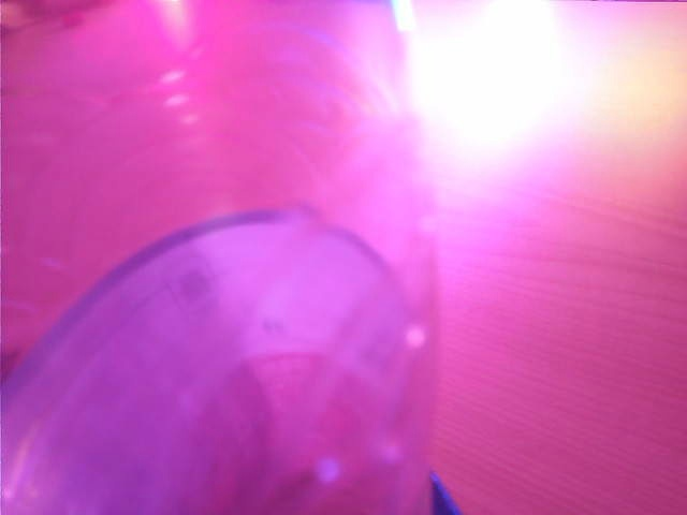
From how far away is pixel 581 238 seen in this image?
0.25m

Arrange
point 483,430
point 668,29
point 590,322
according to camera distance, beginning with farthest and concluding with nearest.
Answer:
point 668,29 > point 590,322 > point 483,430

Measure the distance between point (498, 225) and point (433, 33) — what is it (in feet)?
1.02

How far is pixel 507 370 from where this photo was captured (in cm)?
19.8

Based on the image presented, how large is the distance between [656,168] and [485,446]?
20.4 centimetres

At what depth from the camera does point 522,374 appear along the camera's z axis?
0.20 metres

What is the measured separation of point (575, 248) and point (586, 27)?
31.3 centimetres

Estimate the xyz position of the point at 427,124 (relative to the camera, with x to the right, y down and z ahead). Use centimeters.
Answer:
(5.7, -9.6, 35.8)

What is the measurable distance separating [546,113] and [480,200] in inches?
4.45

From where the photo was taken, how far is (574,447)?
17.2cm

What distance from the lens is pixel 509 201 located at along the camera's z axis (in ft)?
0.92

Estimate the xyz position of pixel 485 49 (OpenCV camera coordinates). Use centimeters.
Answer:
(12.4, -18.8, 44.8)

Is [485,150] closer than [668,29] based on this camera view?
Yes

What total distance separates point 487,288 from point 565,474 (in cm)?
9.0

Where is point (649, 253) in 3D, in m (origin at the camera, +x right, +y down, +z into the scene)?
(0.143, -0.001, 0.234)

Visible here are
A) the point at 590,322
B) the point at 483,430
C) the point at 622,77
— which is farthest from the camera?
the point at 622,77

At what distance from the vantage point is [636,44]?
41.0 cm

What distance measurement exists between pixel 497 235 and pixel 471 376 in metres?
0.09

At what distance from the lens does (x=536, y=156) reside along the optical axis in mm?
309

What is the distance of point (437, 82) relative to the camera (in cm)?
41.0

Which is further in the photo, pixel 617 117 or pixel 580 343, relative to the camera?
pixel 617 117

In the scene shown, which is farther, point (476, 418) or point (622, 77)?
point (622, 77)

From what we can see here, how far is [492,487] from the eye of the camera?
0.543ft
